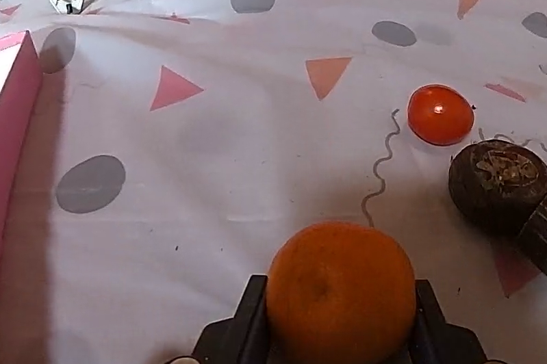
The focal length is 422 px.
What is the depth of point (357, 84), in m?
0.217
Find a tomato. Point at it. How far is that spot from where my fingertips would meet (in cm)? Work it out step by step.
Where the fingertips would meet: at (336, 288), depth ≈ 13.1 cm
Tomato: at (441, 115), depth ≈ 18.0 cm
Forward = object depth - fingertip depth = 18.0 - 13.1 = 4.9 cm
Right of the fingertips ≈ 4.6 cm
Down from the fingertips ≈ -6.3 cm
Straight-line distance = √(forward² + right² + down²) = √(4.9² + 4.6² + (-6.3)²) = 9.2 cm
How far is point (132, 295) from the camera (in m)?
0.114
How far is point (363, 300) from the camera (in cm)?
9.4
